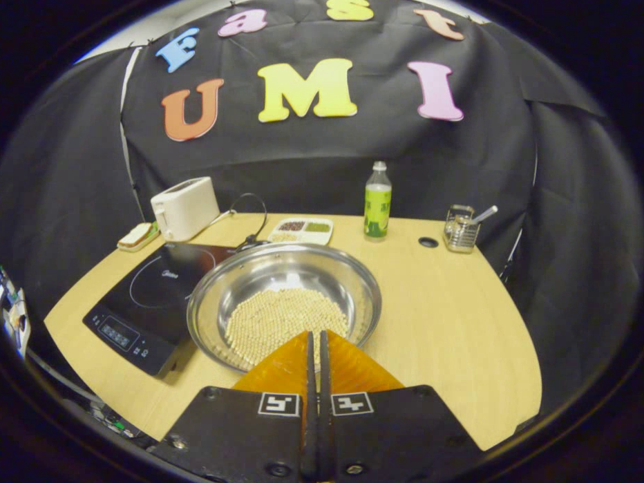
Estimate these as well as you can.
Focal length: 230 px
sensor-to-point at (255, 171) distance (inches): 31.3
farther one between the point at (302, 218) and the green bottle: point at (302, 218)
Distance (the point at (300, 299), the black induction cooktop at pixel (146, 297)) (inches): 11.4
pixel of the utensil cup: (462, 231)
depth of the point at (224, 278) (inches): 13.5
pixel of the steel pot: (284, 297)
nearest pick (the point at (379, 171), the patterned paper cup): can't see any patterned paper cup
